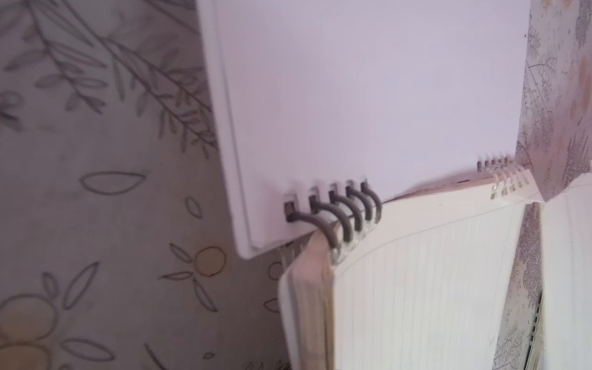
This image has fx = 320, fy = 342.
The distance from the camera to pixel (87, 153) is 69 mm.
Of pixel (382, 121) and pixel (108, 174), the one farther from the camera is pixel (382, 121).
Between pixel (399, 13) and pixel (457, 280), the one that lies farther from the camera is pixel (457, 280).
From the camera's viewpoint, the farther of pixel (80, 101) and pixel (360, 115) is pixel (360, 115).
